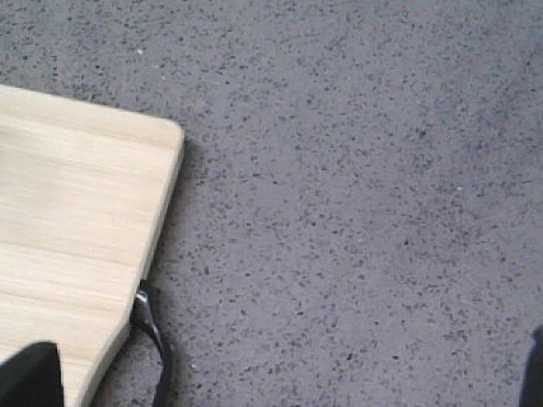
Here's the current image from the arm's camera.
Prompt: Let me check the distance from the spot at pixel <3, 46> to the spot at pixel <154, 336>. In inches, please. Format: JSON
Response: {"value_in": 7.1}

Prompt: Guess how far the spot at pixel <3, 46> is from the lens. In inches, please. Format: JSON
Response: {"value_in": 12.9}

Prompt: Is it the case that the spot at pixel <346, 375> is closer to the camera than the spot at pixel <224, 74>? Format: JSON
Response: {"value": true}

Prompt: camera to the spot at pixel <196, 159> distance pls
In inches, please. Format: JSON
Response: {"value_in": 11.9}

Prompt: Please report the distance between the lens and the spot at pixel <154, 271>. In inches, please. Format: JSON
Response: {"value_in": 10.5}

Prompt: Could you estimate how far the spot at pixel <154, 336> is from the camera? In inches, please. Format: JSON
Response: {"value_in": 9.4}

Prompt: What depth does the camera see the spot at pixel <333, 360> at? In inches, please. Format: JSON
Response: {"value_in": 10.0}

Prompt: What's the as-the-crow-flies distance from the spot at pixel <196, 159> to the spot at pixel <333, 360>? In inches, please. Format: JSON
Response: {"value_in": 4.6}

